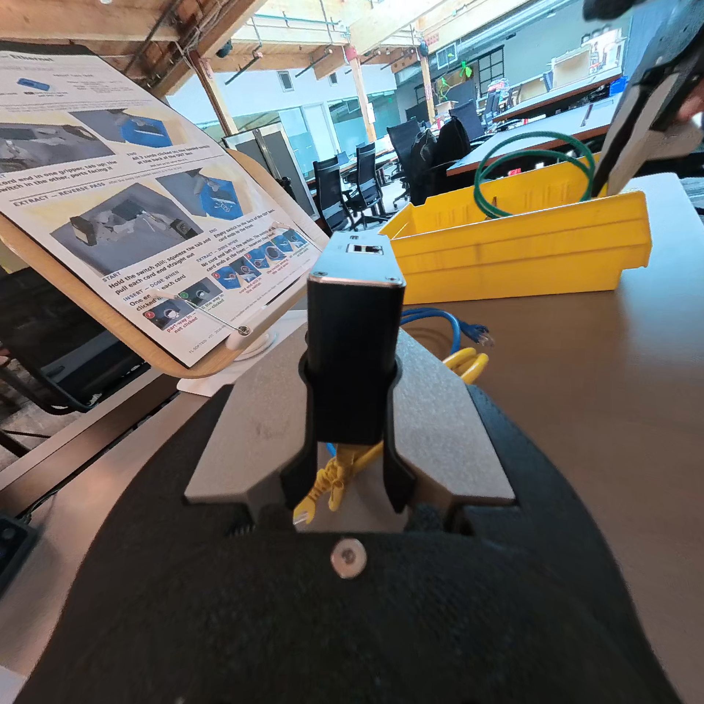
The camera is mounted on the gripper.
Please tell me the depth of the yellow parts bin @ x=521, y=247 as seen from the camera.
(a) 34 centimeters
(b) 18 centimeters
=> (a) 34 centimeters
Please tell me the depth of the spot at x=443, y=143 as seen from the camera.
(a) 402 centimeters
(b) 190 centimeters
=> (b) 190 centimeters
Please tell me the depth of the spot at x=568, y=57 as seen from the camera.
(a) 334 centimeters
(b) 569 centimeters
=> (a) 334 centimeters
Please tell me the depth of the bench @ x=571, y=381 as seen from the camera.
(a) 45 centimeters
(b) 25 centimeters
=> (b) 25 centimeters
Please tell me the depth of the spot at x=690, y=3 as seen from the camera.
(a) 97 centimeters
(b) 25 centimeters
(c) 50 centimeters
=> (b) 25 centimeters
Please tell me the depth of the spot at x=164, y=521 as seen from the camera.
(a) 6 centimeters
(b) 3 centimeters
(c) 2 centimeters
(d) 11 centimeters
=> (a) 6 centimeters
Looking at this photo, what's the depth of the spot at x=263, y=324?
(a) 71 centimeters
(b) 8 centimeters
(c) 16 centimeters
(d) 34 centimeters
=> (d) 34 centimeters
